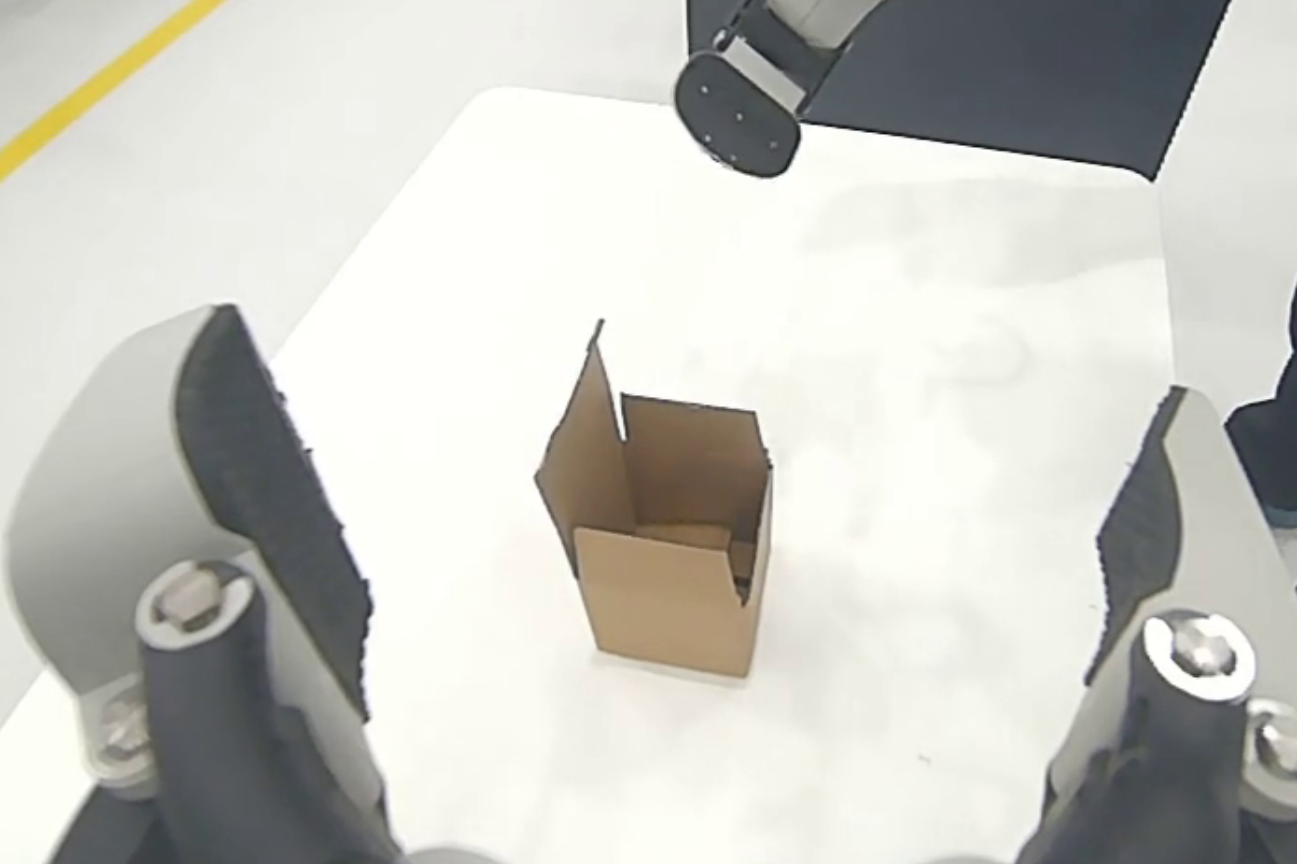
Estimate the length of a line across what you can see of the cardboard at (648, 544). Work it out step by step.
Real span ≈ 13.2 cm
Edges: (626, 656), (677, 402)
Span in the image = √((677 - 626)² + (656 - 402)²) = 259 px
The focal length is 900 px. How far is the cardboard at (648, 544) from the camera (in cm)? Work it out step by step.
Distance from the camera = focal length × real span / span in the image = 900 × 13.2 / 259 = 45.9 cm
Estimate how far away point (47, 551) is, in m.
0.077
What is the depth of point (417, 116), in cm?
197.3
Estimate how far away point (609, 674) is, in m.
0.463
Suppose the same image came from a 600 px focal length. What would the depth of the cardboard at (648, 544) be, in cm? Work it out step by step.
Distance from the camera = focal length × real span / span in the image = 600 × 13.2 / 259 = 30.6 cm
